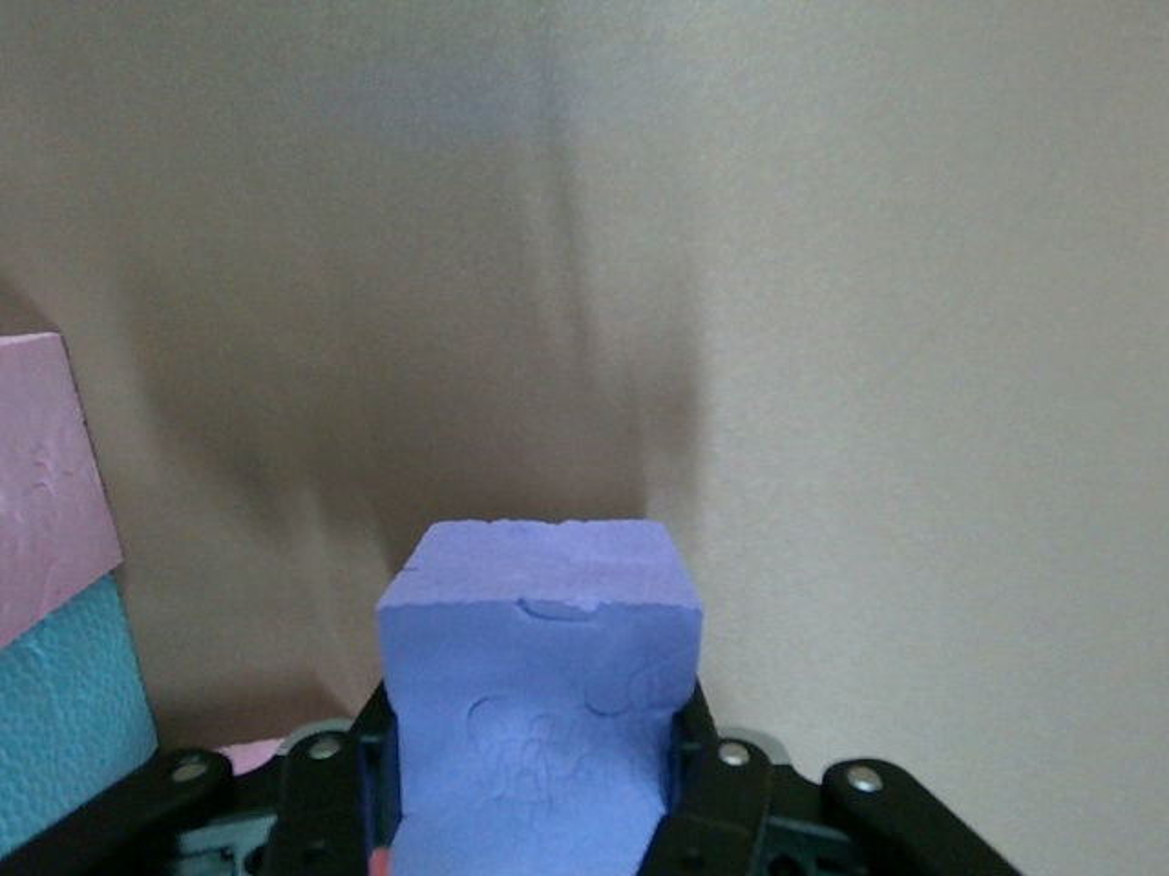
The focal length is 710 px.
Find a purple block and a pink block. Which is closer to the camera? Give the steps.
Purple block: pixel (541, 639), depth ≈ 12.2 cm
Pink block: pixel (59, 539), depth ≈ 17.0 cm
Comparison: 12.2 < 17.0
Closer: purple block
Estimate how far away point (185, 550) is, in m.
0.192
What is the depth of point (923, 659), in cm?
20.8
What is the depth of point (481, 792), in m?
0.128
